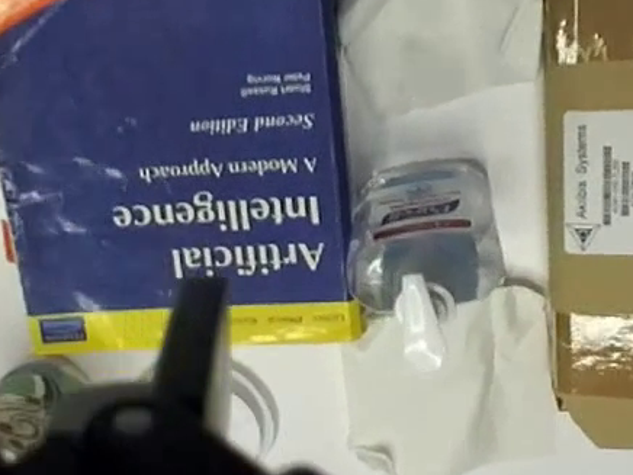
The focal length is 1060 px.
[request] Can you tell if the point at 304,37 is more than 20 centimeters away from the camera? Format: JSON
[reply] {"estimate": true}
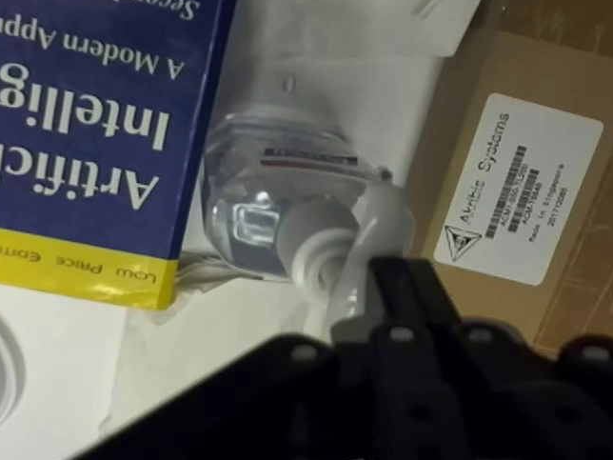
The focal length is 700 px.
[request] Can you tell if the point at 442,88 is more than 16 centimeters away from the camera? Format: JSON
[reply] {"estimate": true}
